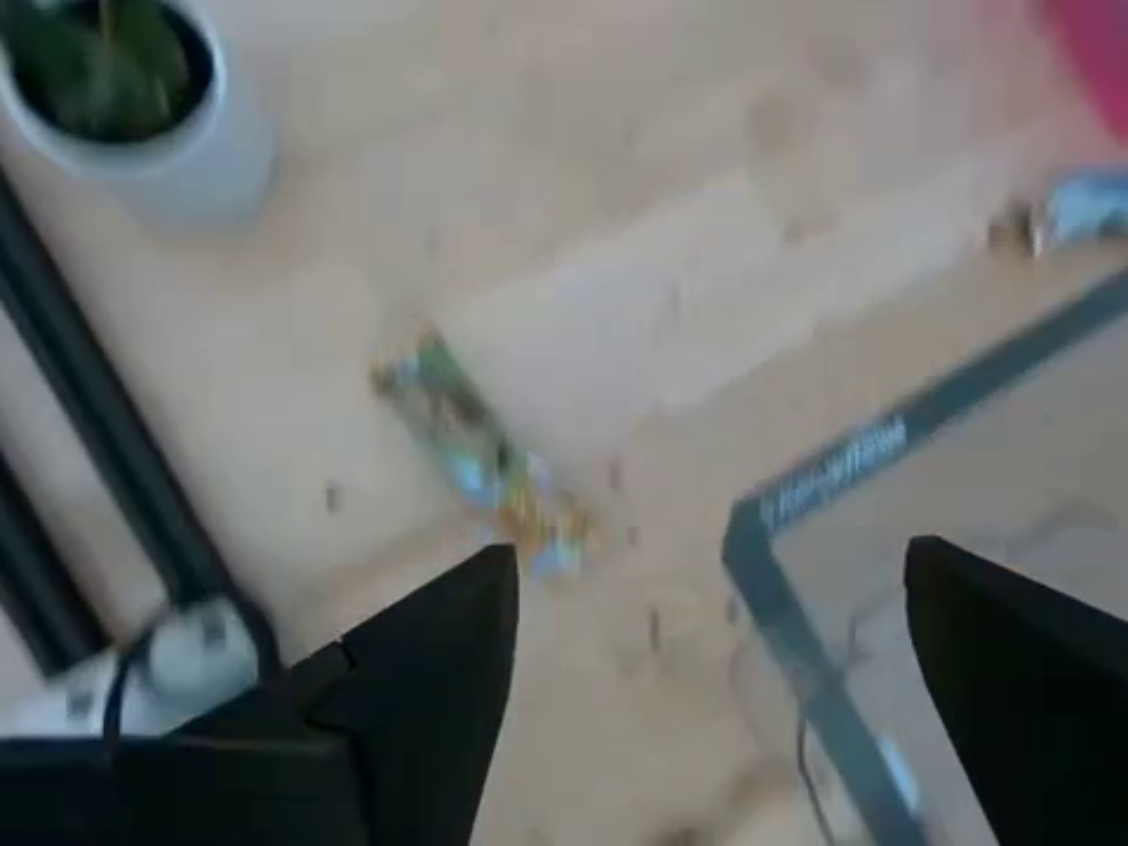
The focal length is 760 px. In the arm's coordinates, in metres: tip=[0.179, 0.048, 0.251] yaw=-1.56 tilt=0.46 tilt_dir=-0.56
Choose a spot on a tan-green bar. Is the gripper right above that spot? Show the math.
Tan-green bar: at (475, 459)
Where the gripper would land: (521, 493)
Offset right in the picture ≈ -0.020 m
Offset up in the picture ≈ 0.015 m
Picture right, in the arm's axes = (cos(yaw), sin(yaw)) = (cos(-1.56), sin(-1.56)) = (0.011, -1.000)
Picture up, in the arm's axes = (-sin(yaw), cos(yaw)) = (1.000, 0.011)
Move = offset right × picture right + offset up × picture up = -0.020 × (0.011, -1.000) + 0.015 × (1.000, 0.011) = (0.015, 0.020) m
New position = tip + move = (0.179, 0.048) + (0.015, 0.020) = (0.194, 0.068) m
Distance to move = √(0.015² + 0.020²) = 0.025 m
Lined up (within 0.02 m)? 0.025 ≥ 0.02, so no
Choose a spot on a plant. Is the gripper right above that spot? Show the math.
Plant: at (113, 95)
Where the gripper would land: (521, 493)
Offset right in the picture ≈ -0.148 m
Offset up in the picture ≈ 0.142 m
Picture right, in the arm's axes = (cos(yaw), sin(yaw)) = (cos(-1.56), sin(-1.56)) = (0.011, -1.000)
Picture up, in the arm's axes = (-sin(yaw), cos(yaw)) = (1.000, 0.011)
Move = offset right × picture right + offset up × picture up = -0.148 × (0.011, -1.000) + 0.142 × (1.000, 0.011) = (0.140, 0.150) m
New position = tip + move = (0.179, 0.048) + (0.140, 0.150) = (0.319, 0.198) m
Distance to move = √(0.140² + 0.150²) = 0.205 m
Lined up (within 0.02 m)? 0.205 ≥ 0.02, so no
